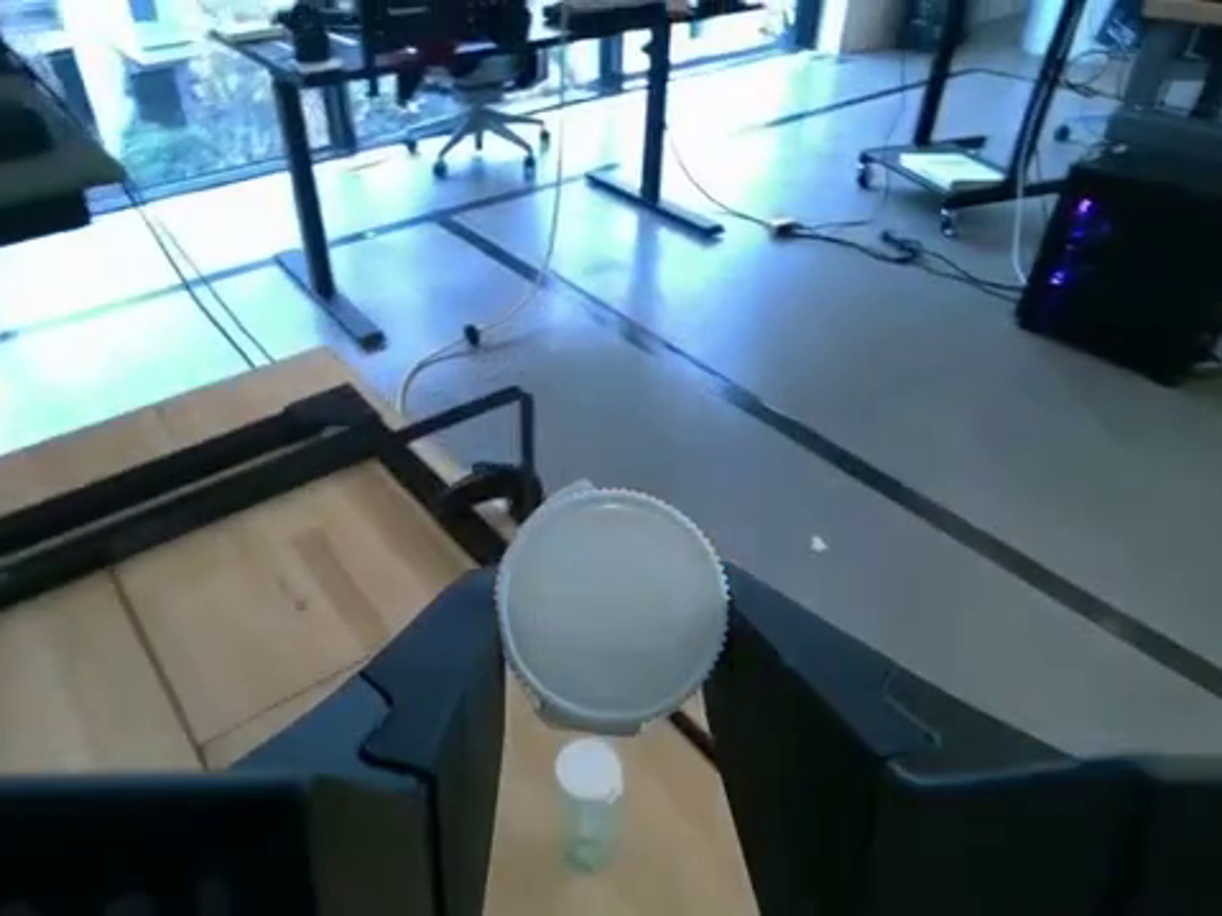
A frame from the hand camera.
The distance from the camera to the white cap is 9.2 cm.
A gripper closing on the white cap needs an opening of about 2.5 cm.
